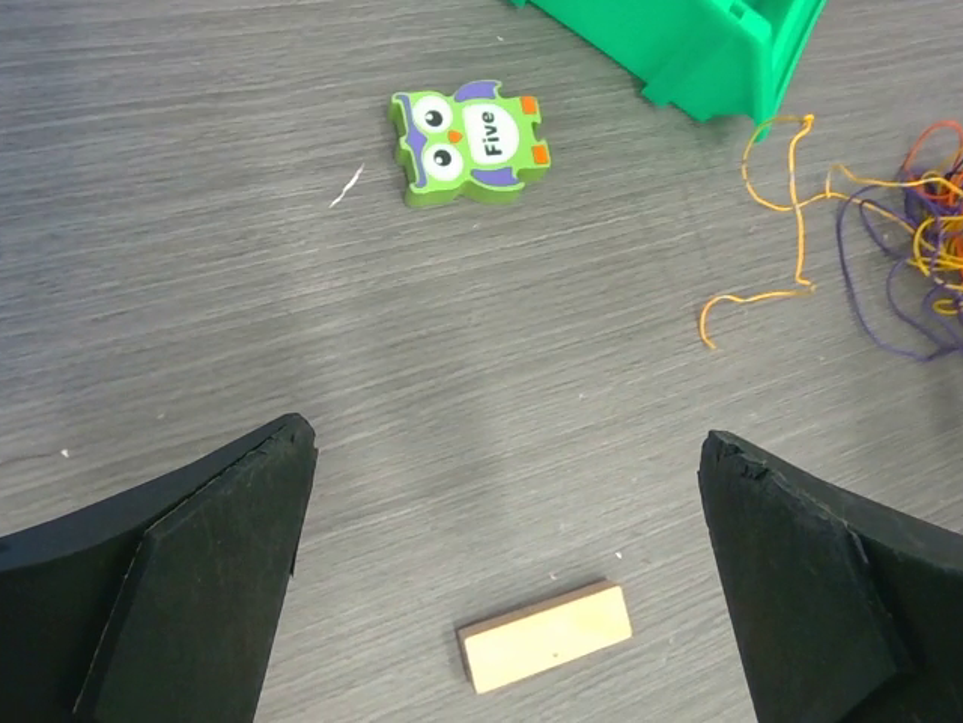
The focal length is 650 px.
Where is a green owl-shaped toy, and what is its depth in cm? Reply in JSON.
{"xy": [473, 151], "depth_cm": 29.8}
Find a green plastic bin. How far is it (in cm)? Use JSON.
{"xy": [712, 51], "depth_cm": 29.9}
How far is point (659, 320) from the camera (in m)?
0.335
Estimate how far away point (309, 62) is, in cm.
30.1
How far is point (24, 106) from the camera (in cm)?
26.5
